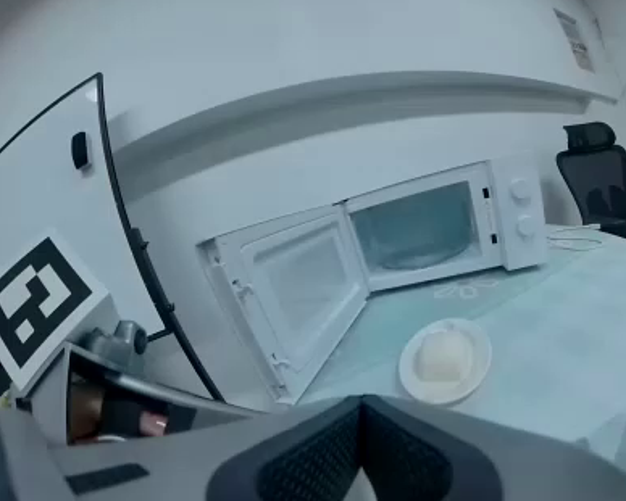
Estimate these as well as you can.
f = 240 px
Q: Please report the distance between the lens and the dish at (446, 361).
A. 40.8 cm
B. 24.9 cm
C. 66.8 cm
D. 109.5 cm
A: B.
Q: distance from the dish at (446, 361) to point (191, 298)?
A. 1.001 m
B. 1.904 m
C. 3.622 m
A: A.
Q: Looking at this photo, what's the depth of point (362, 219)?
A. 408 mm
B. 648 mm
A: B.
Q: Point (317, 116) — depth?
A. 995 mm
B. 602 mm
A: A.
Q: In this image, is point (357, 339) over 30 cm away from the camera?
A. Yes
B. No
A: A.
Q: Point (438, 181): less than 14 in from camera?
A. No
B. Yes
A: A.
